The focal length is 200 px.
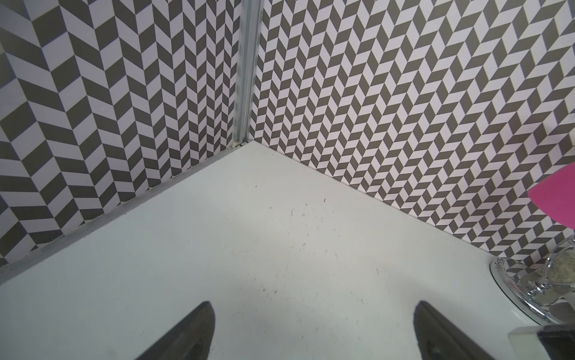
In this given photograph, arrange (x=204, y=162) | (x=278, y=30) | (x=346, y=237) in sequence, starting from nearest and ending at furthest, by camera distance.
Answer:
(x=346, y=237) → (x=278, y=30) → (x=204, y=162)

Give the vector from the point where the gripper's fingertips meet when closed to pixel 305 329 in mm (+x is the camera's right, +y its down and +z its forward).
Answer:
(-5, 97, 147)

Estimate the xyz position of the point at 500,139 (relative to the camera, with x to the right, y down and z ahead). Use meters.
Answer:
(0.394, -0.114, 0.415)

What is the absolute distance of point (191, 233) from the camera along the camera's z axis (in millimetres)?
287

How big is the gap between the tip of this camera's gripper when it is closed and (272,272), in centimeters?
20.2

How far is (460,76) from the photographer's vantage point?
38.4 cm

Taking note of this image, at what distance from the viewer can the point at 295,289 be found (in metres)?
0.275

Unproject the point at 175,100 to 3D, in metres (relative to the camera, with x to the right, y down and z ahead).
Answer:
(-0.237, -0.160, 0.354)

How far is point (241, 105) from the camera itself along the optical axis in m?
0.505

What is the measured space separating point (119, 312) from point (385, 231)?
43.2cm

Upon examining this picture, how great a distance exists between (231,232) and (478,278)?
1.634 feet

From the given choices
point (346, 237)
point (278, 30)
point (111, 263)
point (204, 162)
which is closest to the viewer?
point (111, 263)

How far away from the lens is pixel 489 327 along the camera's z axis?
333mm

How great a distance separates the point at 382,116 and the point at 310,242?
0.310 metres

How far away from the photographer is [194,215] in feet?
1.017

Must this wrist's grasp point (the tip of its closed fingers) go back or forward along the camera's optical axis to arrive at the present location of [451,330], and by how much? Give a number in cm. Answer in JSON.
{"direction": "back", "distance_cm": 2.2}

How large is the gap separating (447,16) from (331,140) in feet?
0.950

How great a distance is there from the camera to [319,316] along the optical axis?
10.21 inches

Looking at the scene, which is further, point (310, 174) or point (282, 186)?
point (310, 174)

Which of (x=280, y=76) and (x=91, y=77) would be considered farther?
(x=280, y=76)

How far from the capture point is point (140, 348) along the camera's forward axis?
18.6 centimetres

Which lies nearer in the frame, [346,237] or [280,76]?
[346,237]

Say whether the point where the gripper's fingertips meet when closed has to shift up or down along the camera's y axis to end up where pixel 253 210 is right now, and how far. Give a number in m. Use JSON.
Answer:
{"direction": "up", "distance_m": 0.028}

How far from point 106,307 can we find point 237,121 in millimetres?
439

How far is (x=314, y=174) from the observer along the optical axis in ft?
1.663

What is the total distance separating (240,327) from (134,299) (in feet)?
0.378

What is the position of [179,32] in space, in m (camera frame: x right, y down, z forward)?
(-0.204, -0.240, 0.313)
